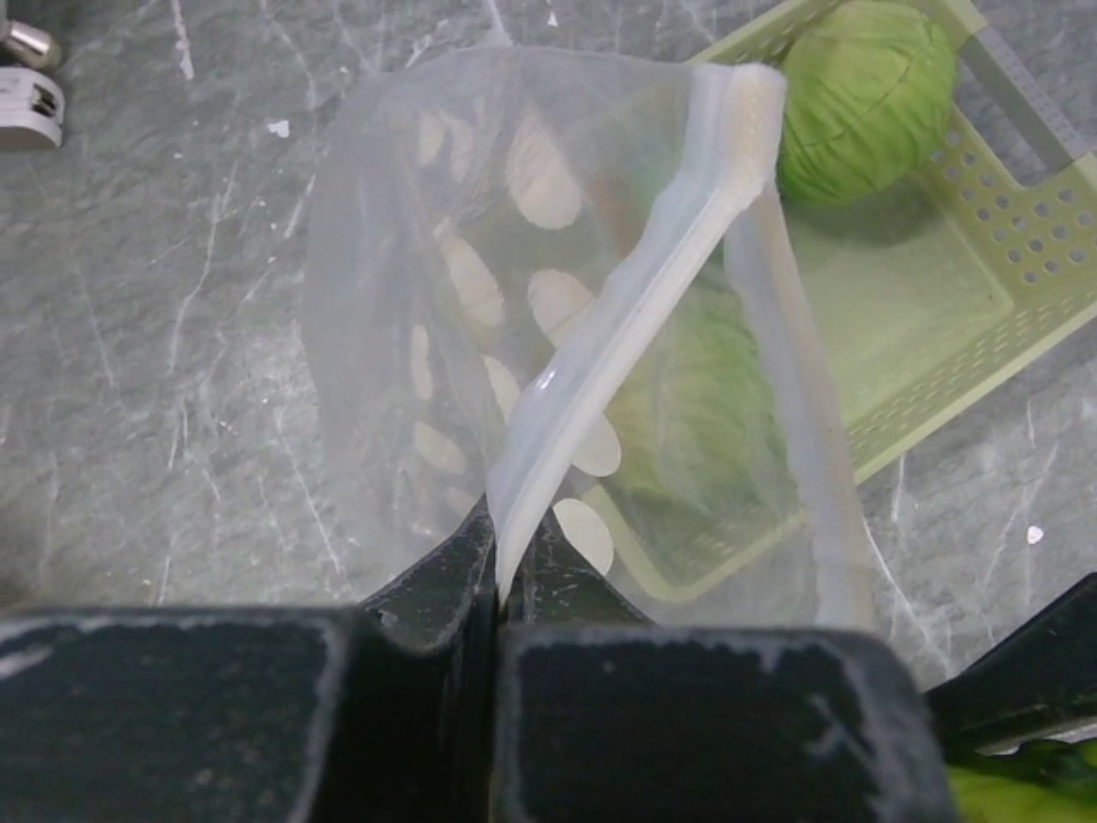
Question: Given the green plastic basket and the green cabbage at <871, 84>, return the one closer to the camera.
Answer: The green cabbage.

